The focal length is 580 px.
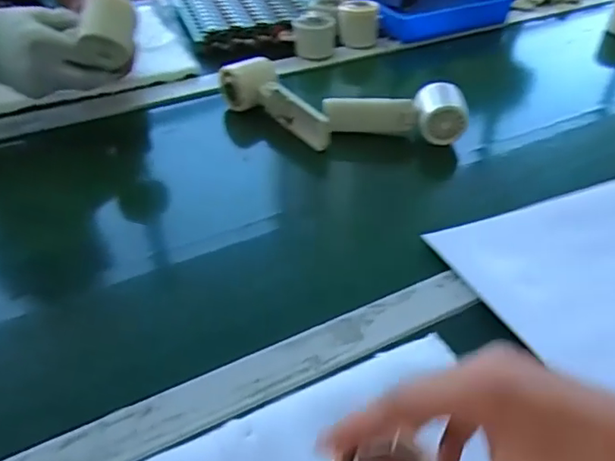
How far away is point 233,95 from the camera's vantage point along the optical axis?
2.341 ft

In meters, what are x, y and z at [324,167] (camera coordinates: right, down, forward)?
(0.020, -0.075, 0.693)

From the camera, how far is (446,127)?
666 millimetres

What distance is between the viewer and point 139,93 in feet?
2.493

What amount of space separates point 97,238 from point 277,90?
50.7 cm

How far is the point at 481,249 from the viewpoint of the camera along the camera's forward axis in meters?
0.533

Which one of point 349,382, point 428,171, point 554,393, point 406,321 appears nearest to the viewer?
point 554,393

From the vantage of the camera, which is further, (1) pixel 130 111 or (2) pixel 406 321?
(1) pixel 130 111

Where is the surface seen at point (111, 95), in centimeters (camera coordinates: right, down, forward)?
(-24.7, -17.0, 73.9)

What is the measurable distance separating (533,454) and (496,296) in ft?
0.864

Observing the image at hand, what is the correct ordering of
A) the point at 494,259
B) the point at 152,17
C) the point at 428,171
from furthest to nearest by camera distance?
the point at 152,17
the point at 428,171
the point at 494,259

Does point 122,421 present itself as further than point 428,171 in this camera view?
No

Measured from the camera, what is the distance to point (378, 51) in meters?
0.876

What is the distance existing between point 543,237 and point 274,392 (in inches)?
11.78

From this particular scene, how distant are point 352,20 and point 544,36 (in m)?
0.418

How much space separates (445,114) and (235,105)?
0.255m

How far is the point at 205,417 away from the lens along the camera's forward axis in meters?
0.413

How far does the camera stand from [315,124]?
2.118 feet

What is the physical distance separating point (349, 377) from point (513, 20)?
80.7 centimetres

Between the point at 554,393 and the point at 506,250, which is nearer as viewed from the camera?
the point at 554,393

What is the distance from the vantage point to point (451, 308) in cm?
47.9

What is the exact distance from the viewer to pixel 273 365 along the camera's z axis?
44.3 cm

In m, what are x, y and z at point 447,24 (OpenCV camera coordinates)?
(0.225, -0.330, 0.916)
